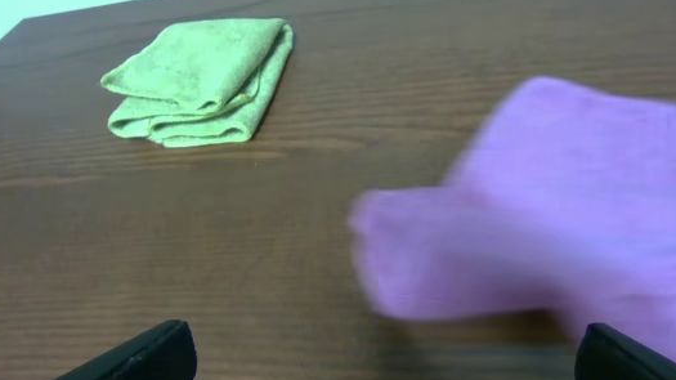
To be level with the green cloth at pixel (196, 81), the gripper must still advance 29.2 centimeters.
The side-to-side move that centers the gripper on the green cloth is 15.9 centimeters left.
